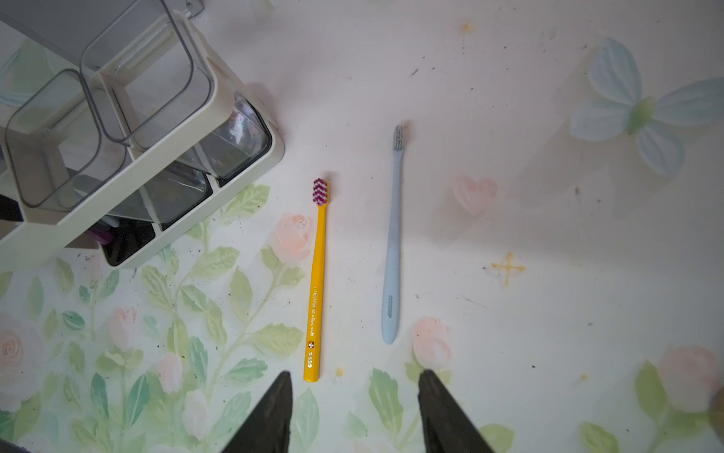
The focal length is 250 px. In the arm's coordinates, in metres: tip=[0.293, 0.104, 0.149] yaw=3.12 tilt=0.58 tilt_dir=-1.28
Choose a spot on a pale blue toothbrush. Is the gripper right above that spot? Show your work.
Pale blue toothbrush: at (390, 293)
Where the gripper would land: (387, 310)
Error right in the picture ≈ 0.004 m
Error up in the picture ≈ 0.014 m
Picture right, in the arm's axes = (cos(yaw), sin(yaw)) = (cos(3.12), sin(3.12)) = (-1.000, 0.022)
Picture up, in the arm's axes = (-sin(yaw), cos(yaw)) = (-0.022, -1.000)
Move = error right × picture right + error up × picture up = 0.004 × (-1.000, 0.022) + 0.014 × (-0.022, -1.000) = (-0.004, -0.014) m
Goal = tip + move = (0.293, 0.104) + (-0.004, -0.014) = (0.289, 0.090) m
Distance to move = √((-0.004)² + (-0.014)²) = 0.015 m
Lined up (within 0.02 m)? 0.015 < 0.02, so yes
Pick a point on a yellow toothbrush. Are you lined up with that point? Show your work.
Yellow toothbrush: at (320, 195)
Where the gripper would land: (387, 310)
Error right in the picture ≈ -0.060 m
Error up in the picture ≈ 0.098 m
Picture right, in the arm's axes = (cos(yaw), sin(yaw)) = (cos(3.12), sin(3.12)) = (-1.000, 0.022)
Picture up, in the arm's axes = (-sin(yaw), cos(yaw)) = (-0.022, -1.000)
Move = error right × picture right + error up × picture up = -0.060 × (-1.000, 0.022) + 0.098 × (-0.022, -1.000) = (0.058, -0.099) m
Goal = tip + move = (0.293, 0.104) + (0.058, -0.099) = (0.351, 0.005) m
Distance to move = √(0.058² + (-0.099)²) = 0.115 m
Lined up (within 0.02 m)? 0.115 ≥ 0.02, so no
